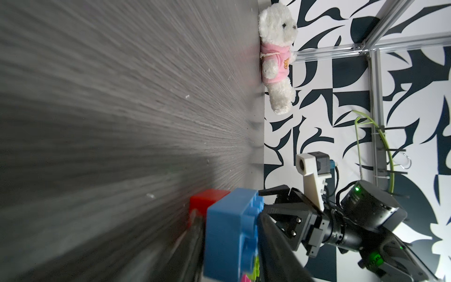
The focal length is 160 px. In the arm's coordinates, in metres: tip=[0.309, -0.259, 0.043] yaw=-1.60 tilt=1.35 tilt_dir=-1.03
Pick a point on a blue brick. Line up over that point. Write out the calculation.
Blue brick: at (229, 244)
Going straight down, the gripper lands at: (190, 220)
Offset right in the picture ≈ -0.023 m (as if seen from straight overhead; perspective puts the point's pixel right of the landing spot)
Offset up in the picture ≈ 0.002 m
Picture right, in the arm's axes = (cos(yaw), sin(yaw)) = (cos(-1.60), sin(-1.60)) = (-0.029, -1.000)
Picture up, in the arm's axes = (-sin(yaw), cos(yaw)) = (1.000, -0.029)
Move = offset right × picture right + offset up × picture up = -0.023 × (-0.029, -1.000) + 0.002 × (1.000, -0.029) = (0.003, 0.023) m
Target = tip + move = (0.309, -0.259) + (0.003, 0.023) = (0.312, -0.236) m
Distance to move = √(0.003² + 0.023²) = 0.023 m
Lined up already (within 0.02 m)? 0.023 ≥ 0.02, so no
